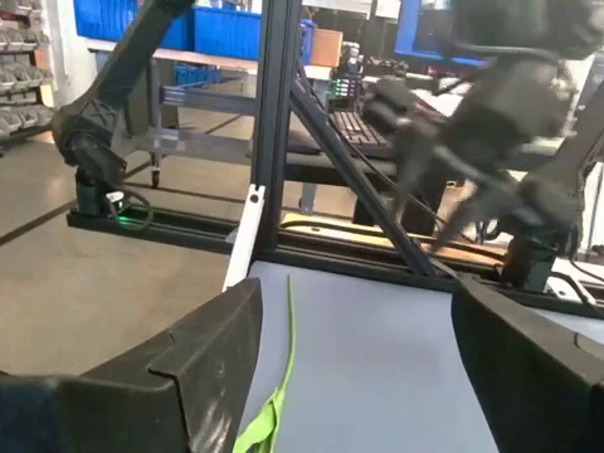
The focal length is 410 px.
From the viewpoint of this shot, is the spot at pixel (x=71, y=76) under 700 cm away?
yep
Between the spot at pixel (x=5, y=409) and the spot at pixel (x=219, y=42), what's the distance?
I get 214.4 cm.
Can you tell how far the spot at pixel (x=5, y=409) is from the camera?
That's 3.5 cm.
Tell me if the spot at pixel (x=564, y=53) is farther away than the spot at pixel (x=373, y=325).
nope
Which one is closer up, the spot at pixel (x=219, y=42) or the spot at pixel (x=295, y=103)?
The spot at pixel (x=295, y=103) is the nearer one.
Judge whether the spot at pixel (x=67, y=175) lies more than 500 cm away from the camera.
nope
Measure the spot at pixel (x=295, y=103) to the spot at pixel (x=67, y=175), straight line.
Approximately 325.0 cm.
